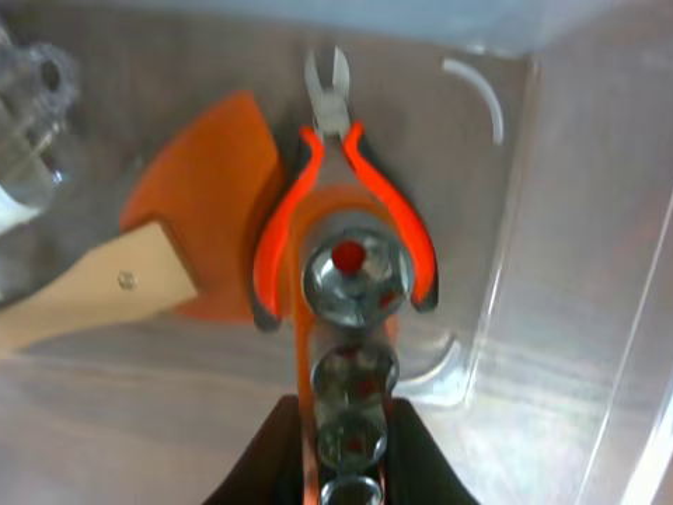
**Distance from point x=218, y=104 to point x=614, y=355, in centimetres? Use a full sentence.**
The segment joining point x=614, y=355 and point x=218, y=104 has a length of 21.1 cm.

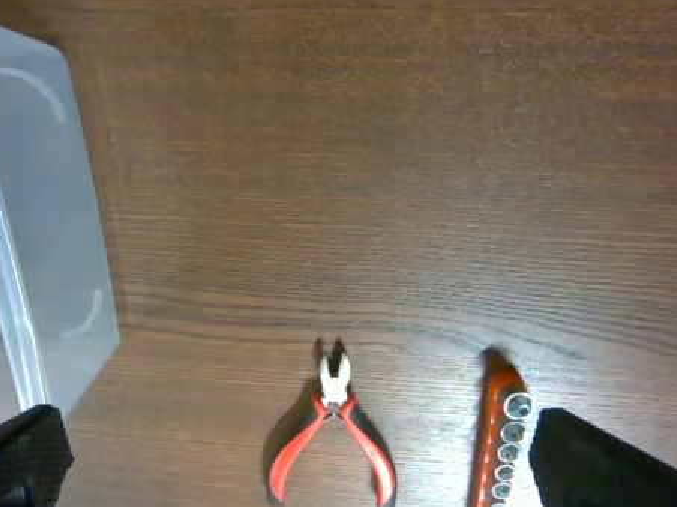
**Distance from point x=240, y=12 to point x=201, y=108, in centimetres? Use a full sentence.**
The segment joining point x=201, y=108 and point x=240, y=12 has a length of 4.8 cm.

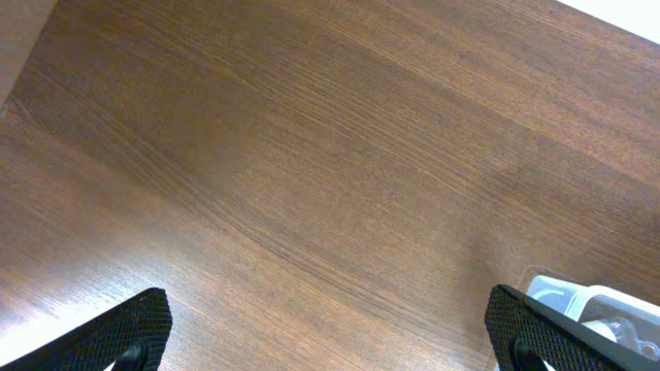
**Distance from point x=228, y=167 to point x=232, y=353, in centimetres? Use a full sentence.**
The segment joining point x=232, y=353 and point x=228, y=167 has a length of 22.5 cm.

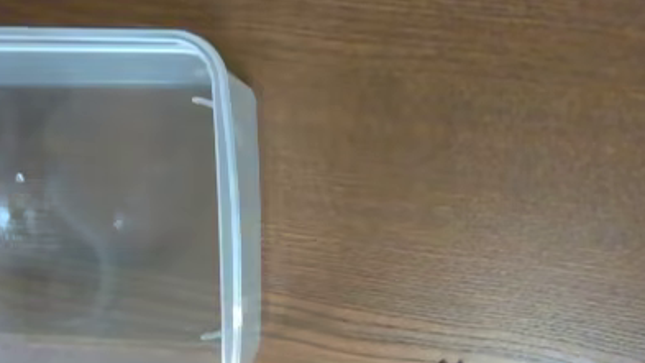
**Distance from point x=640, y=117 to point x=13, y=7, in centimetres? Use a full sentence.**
The segment joining point x=13, y=7 and point x=640, y=117 has a length of 36.2 cm.

